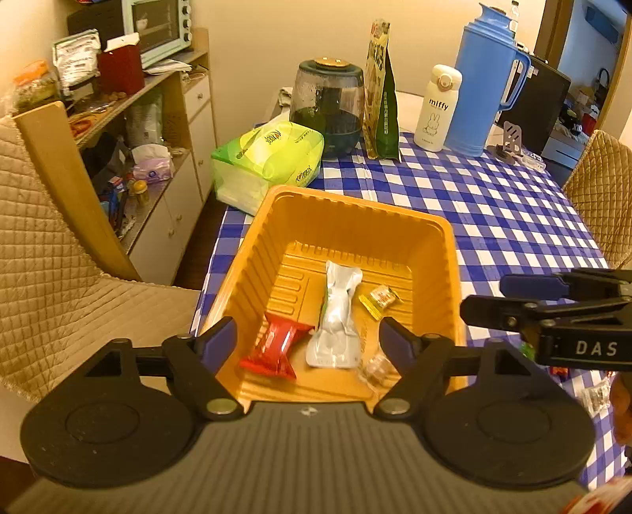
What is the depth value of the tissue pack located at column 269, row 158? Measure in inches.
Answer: 13.6 inches
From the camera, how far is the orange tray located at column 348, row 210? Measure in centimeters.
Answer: 32.7 centimeters
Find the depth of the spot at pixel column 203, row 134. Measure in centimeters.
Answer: 118.3 centimeters
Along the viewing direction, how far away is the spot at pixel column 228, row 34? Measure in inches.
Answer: 38.4 inches
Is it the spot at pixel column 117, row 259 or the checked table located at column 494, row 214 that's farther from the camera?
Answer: the spot at pixel column 117, row 259
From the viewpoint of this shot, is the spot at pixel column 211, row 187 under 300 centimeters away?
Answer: yes
